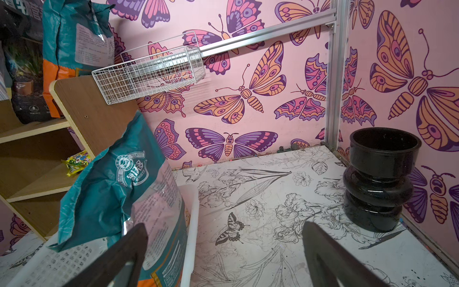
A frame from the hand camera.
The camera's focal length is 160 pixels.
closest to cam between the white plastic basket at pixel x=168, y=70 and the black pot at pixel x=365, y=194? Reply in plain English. Between the white plastic basket at pixel x=168, y=70 and the black pot at pixel x=365, y=194, the one more in the foreground is the black pot.
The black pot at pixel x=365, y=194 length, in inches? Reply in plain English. The object referred to as the black pot at pixel x=365, y=194 is roughly 7.7 inches long.
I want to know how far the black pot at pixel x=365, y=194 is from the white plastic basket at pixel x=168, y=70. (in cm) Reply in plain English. The white plastic basket at pixel x=168, y=70 lies at a distance from the black pot at pixel x=365, y=194 of about 63.2 centimetres.
